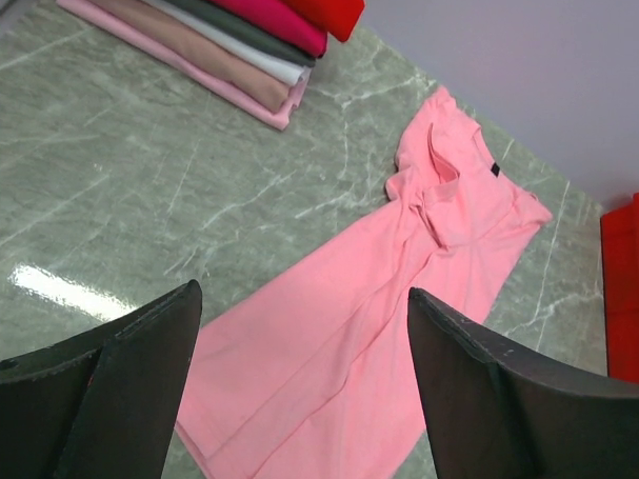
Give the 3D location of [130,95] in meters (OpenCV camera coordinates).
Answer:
(-0.185, -0.141, 0.401)

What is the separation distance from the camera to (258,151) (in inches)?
17.80

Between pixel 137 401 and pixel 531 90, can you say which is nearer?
pixel 137 401

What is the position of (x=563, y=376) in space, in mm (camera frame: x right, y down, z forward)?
(44, 24, 72)

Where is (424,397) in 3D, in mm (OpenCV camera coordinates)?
(32, 48, 124)

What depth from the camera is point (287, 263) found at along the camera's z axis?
42.7cm

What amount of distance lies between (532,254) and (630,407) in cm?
65.6

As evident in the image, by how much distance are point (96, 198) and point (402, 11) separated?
1.534 ft

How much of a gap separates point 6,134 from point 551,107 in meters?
0.70

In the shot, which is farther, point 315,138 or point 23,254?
point 315,138

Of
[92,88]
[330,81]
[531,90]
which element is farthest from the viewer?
[531,90]

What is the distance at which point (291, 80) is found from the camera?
1.405 feet

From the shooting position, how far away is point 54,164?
0.35 meters

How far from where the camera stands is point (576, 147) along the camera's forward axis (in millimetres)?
685

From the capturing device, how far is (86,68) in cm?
38.9

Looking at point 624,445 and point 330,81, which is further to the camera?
point 330,81

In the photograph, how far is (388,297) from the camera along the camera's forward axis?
0.47 m

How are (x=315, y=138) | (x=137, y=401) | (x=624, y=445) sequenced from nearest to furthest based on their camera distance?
(x=624, y=445), (x=137, y=401), (x=315, y=138)

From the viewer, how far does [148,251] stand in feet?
1.20

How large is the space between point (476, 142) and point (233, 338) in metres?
0.48

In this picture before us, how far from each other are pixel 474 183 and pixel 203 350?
0.45 m

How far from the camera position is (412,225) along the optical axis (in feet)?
1.71

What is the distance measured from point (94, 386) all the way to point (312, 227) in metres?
0.38
